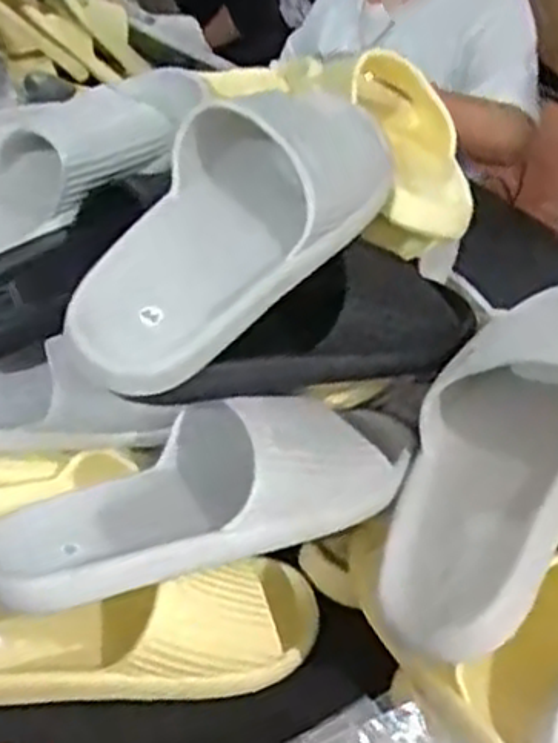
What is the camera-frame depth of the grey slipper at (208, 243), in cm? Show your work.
Edge pixels: (77, 357), (364, 111)
Physical span parallel to the image plane ≈ 22.6 cm
Span in pixels = √((364 − 77)² + (357 − 111)²) = 378 px
Focal length ≈ 1000 px
Depth = focal length × physical span ÷ span in pixels = 1000 × 22.6 ÷ 378 = 59.8 cm
